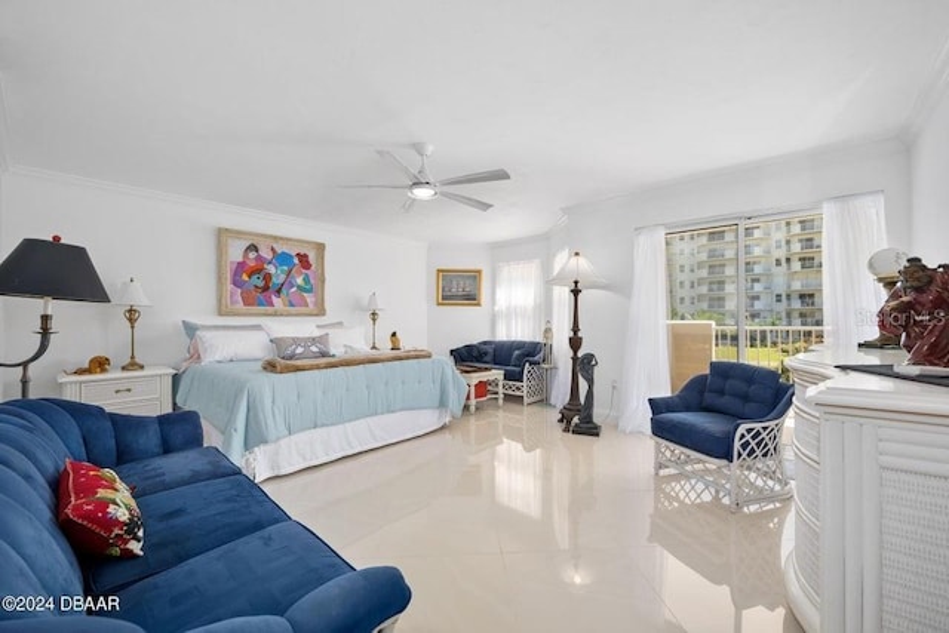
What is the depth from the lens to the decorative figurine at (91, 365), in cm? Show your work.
Opposite edges: (71, 372), (110, 366)
Physical span across the view ≈ 34.5 cm
Apparent span = √((110 - 71)² + (372 - 366)²) = 39 px
Focal length ≈ 390 px
Depth = focal length × physical span / apparent span = 390 × 34.5 / 39 = 345.0 cm
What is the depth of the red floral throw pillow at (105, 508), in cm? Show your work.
Opposite edges: (98, 465), (98, 556)
Physical span across the view ≈ 27.6 cm
Apparent span = 556 - 465 = 91 px
Depth = focal length × physical span / apparent span = 390 × 27.6 / 91 = 118.3 cm
